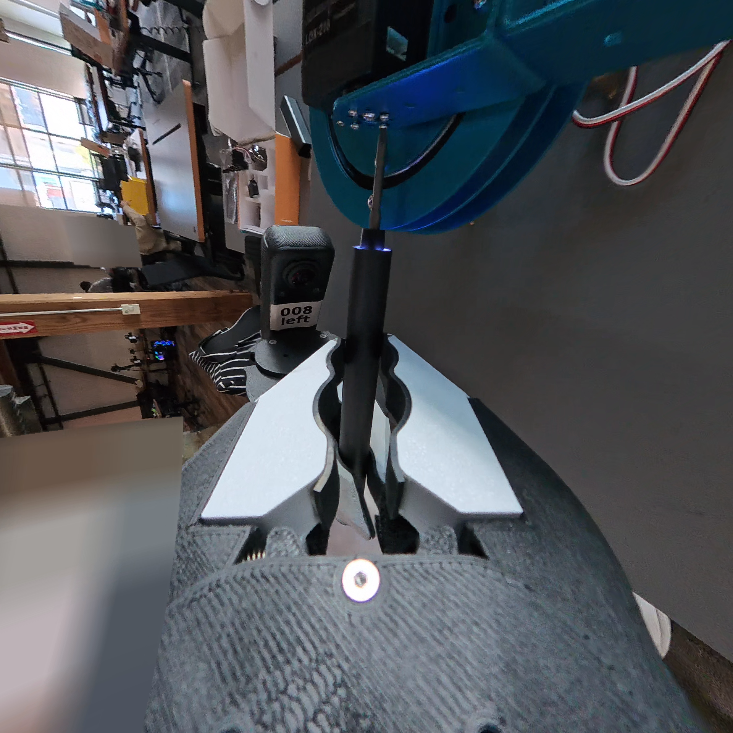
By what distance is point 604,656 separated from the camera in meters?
0.043

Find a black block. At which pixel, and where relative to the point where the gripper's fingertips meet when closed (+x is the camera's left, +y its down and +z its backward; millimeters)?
[345, 43], offset (4, -77, 67)

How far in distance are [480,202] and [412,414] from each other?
0.242 feet

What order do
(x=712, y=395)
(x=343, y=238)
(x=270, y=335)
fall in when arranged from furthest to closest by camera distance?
(x=343, y=238), (x=270, y=335), (x=712, y=395)

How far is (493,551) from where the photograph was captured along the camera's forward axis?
0.057 m

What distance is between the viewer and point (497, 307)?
0.175 meters

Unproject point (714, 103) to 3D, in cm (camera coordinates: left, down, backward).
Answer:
(-11.8, -8.9, -10.4)

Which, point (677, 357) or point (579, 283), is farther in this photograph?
point (579, 283)

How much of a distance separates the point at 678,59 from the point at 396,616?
18.6cm

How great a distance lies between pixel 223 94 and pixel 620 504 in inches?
57.44

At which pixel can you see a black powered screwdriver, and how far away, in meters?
(363, 357), 0.132 meters

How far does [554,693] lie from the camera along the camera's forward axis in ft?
0.129

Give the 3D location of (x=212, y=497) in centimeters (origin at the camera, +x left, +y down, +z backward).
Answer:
(3.4, 2.9, -6.8)

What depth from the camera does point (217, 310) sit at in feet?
10.416

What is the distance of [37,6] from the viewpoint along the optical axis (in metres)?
4.341

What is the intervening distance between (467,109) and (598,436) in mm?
147

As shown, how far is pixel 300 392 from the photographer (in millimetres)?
99

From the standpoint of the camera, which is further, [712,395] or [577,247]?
[577,247]

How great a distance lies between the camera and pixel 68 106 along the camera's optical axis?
16.061ft
